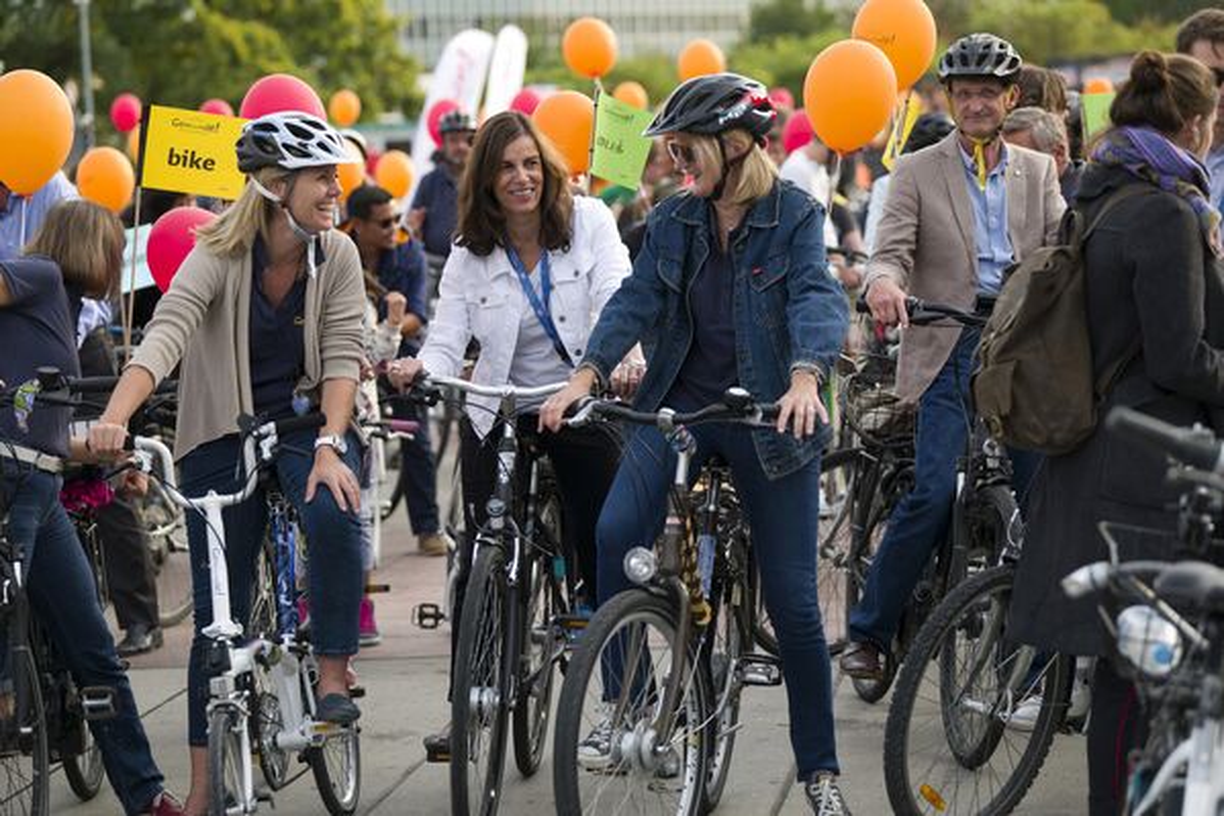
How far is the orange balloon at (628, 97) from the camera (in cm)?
1926.6
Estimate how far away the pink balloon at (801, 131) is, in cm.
1534.4
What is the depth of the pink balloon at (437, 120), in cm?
1817.2
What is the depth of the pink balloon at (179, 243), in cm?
867.2
